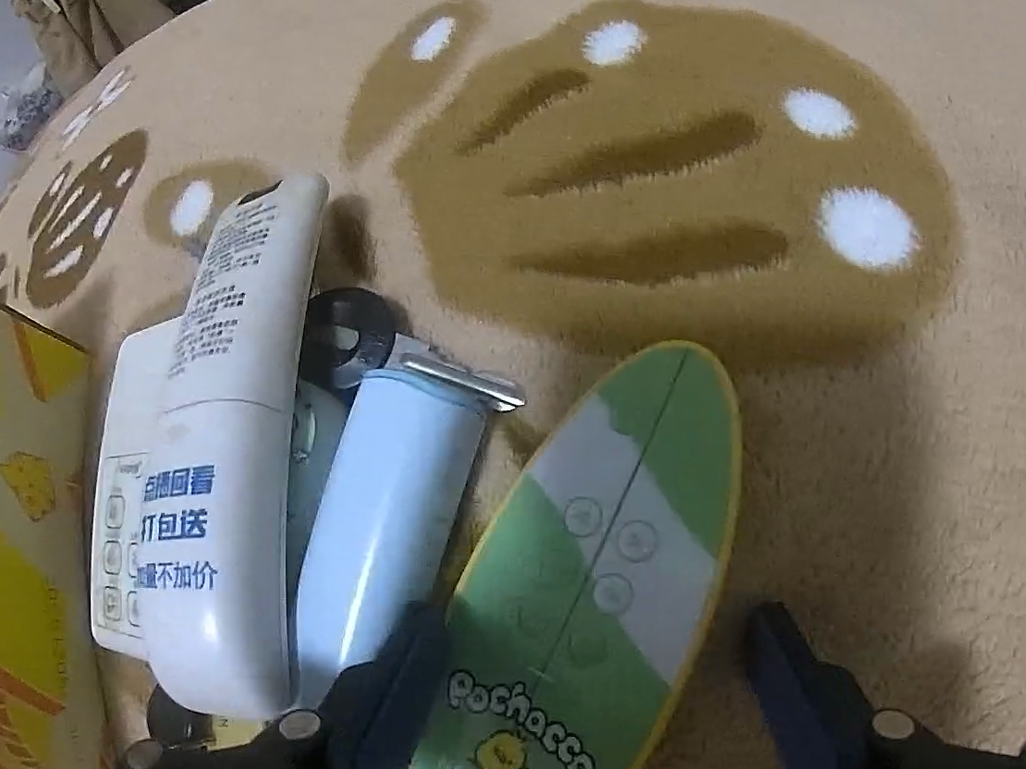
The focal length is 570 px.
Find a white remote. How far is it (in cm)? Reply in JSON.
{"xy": [123, 530], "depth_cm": 13.0}
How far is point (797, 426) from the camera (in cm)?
12.1
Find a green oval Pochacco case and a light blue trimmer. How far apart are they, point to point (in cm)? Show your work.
Green oval Pochacco case: at (597, 553), depth ≈ 11.7 cm
Light blue trimmer: at (389, 507), depth ≈ 11.2 cm
Difference across the image ≈ 4.4 cm
Depth difference = 11.7 - 11.2 = 0.5 cm
Distance = sqrt(difference across the image^2 + depth difference^2) = sqrt(4.4^2 + 0.5^2) = 4.4 cm
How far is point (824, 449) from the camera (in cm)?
11.9
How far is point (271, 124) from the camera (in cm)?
17.7
